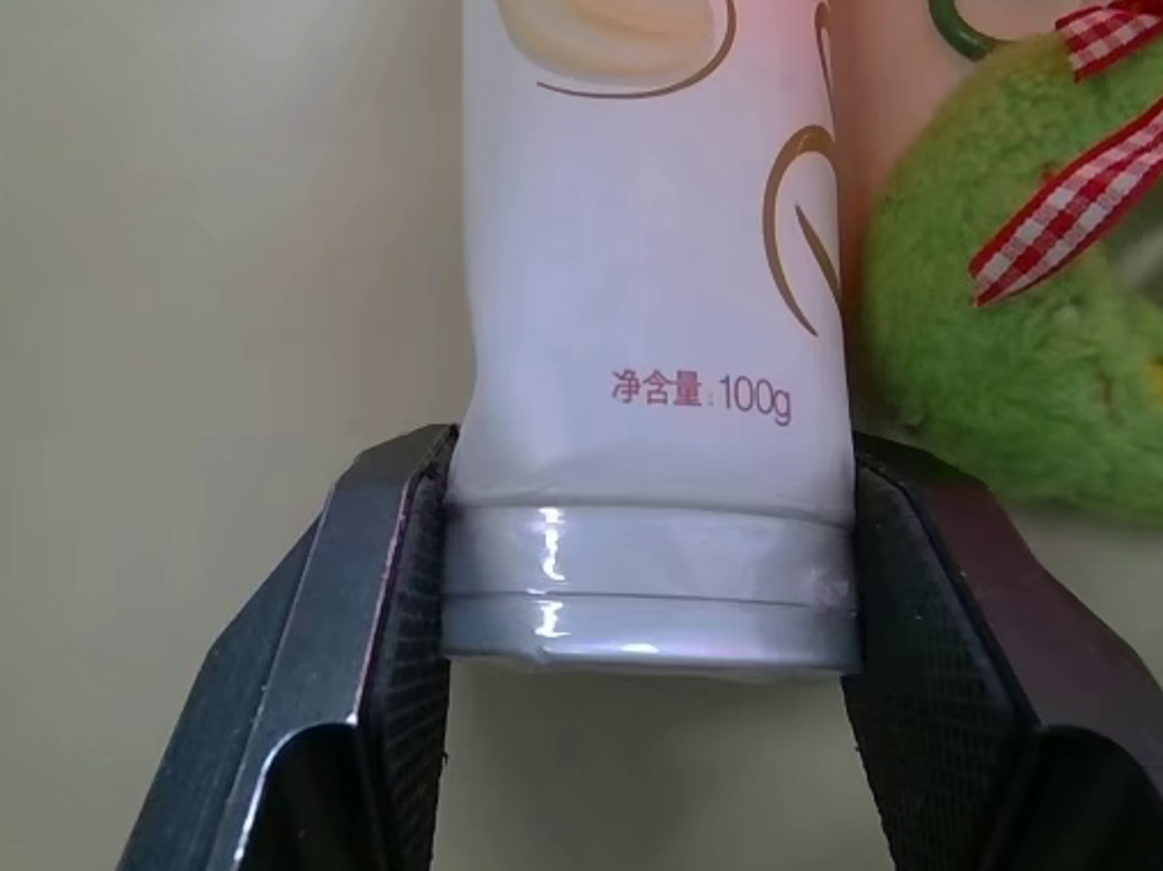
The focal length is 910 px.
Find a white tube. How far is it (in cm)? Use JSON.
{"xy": [650, 496], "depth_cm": 7.4}
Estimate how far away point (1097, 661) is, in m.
0.061
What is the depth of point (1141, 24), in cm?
9.8
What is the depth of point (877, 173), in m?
0.116
